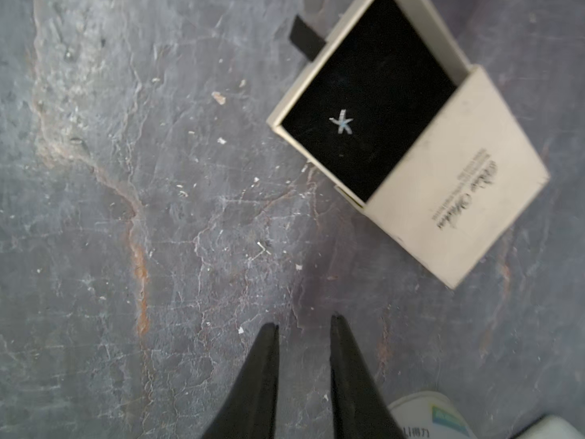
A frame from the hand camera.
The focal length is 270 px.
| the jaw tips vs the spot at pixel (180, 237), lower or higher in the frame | lower |
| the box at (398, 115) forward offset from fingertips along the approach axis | 7.1 centimeters |
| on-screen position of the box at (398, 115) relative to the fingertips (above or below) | above |
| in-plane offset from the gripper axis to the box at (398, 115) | right: 4.7 centimeters, then up: 6.0 centimeters |
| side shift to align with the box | right: 4.7 centimeters |
